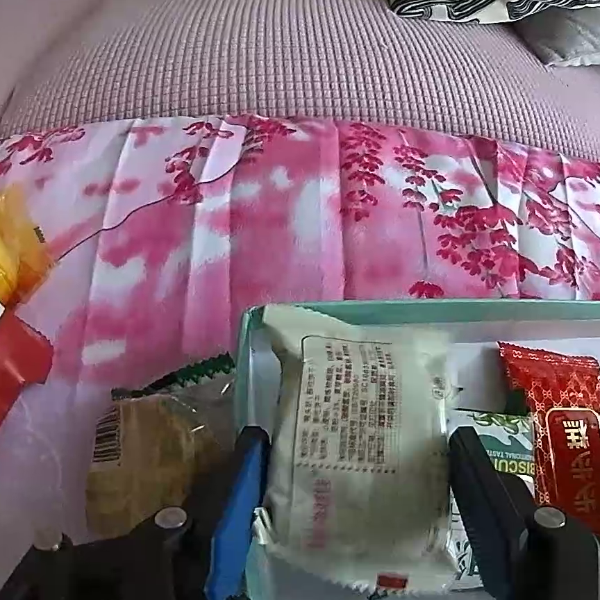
1. If someone said the red packet seen at (564,388) is nearer the camera than the pale packet seen at (359,479), would they be wrong or right?
A) right B) wrong
B)
2. Which way do you tap the pale packet seen at (359,479), left or right in this view, to open the gap between it and the red packet seen at (564,388)?
A) right B) left
B)
3. Tearing strips off a print of this image starting at its bottom, which of the red packet seen at (564,388) or the pale packet seen at (359,479) is torn away first?
A) the red packet B) the pale packet
B)
4. If you number the objects in this photo along a horizontal line so that the pale packet seen at (359,479) gets a larger number than the red packet seen at (564,388), do you start counting from the left or right?
A) right B) left
A)
